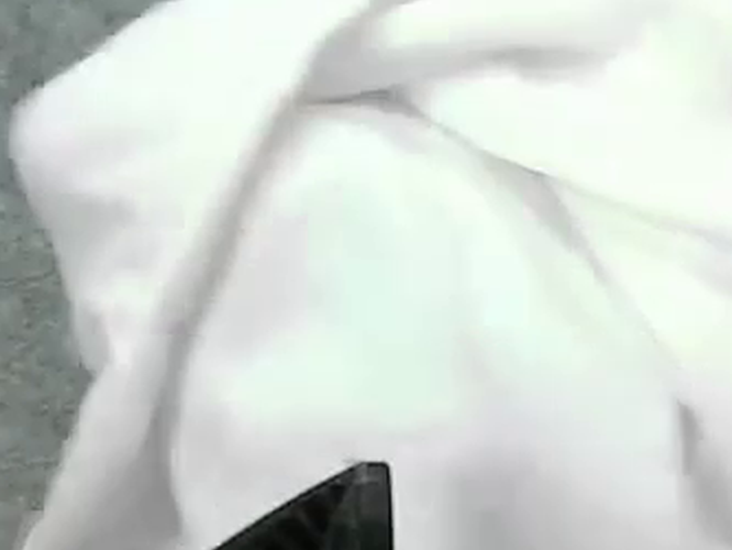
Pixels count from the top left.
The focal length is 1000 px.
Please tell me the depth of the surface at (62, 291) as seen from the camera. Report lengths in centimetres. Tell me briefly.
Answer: Somewhere near 24.1 centimeters.
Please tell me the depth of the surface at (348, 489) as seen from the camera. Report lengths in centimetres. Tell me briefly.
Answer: Somewhere near 11.9 centimeters.
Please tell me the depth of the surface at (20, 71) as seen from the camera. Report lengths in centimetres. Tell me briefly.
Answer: Somewhere near 25.0 centimeters.
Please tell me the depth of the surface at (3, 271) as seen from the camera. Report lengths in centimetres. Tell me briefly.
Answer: Somewhere near 24.1 centimeters.
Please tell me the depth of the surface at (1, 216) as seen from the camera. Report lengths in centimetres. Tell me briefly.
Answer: Somewhere near 24.1 centimeters.
